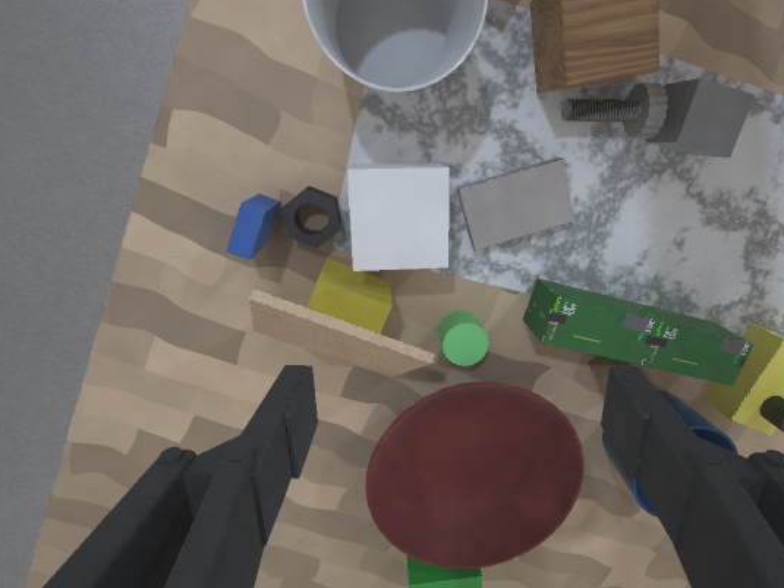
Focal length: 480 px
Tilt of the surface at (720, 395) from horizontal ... 90°
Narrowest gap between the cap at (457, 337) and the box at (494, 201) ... 5.4 cm
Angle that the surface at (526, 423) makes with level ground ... 36°
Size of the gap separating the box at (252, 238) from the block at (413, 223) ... 5.5 cm
